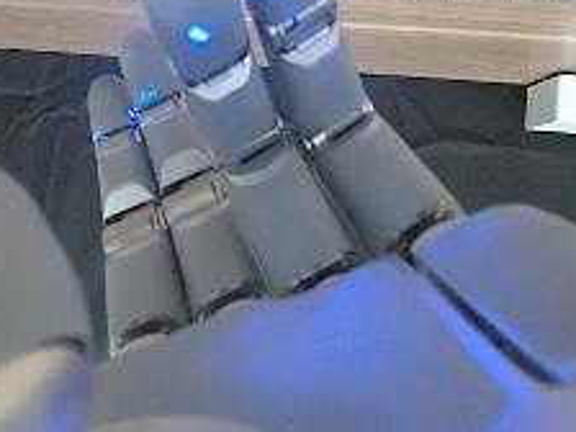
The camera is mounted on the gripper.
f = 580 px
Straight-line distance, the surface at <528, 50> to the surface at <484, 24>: 7.5 centimeters.
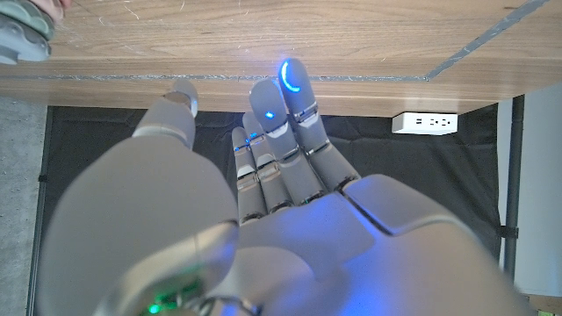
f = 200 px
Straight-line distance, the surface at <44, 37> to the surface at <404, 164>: 72.8 centimeters.
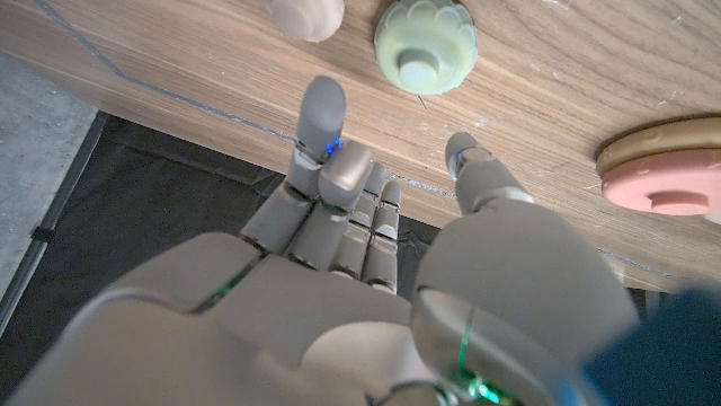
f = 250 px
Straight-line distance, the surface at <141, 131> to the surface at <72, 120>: 11.1 centimeters.
